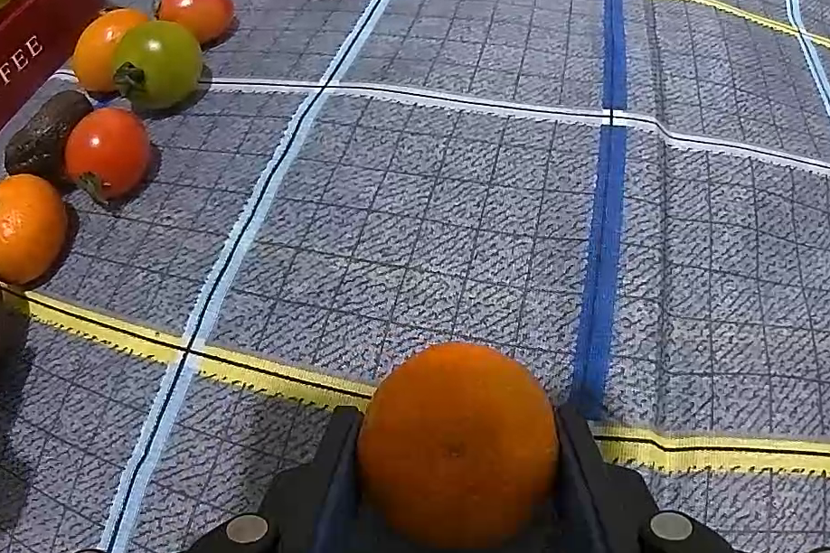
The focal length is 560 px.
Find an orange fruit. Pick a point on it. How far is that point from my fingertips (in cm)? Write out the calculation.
Where the fingertips would meet: pixel (459, 432), depth ≈ 12.9 cm
Orange fruit: pixel (456, 439), depth ≈ 9.5 cm
Ahead = object depth - fingertip depth = 9.5 - 12.9 = -3.4 cm
Right of the fingertips ≈ -0.1 cm
Down from the fingertips ≈ -0.8 cm
Straight-line distance = √(ahead² + right² + down²) = √((-3.4)² + (-0.1)² + (-0.8)²) = 3.5 cm
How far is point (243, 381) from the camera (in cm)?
13.5
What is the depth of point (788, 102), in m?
0.192
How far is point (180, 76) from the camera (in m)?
0.179
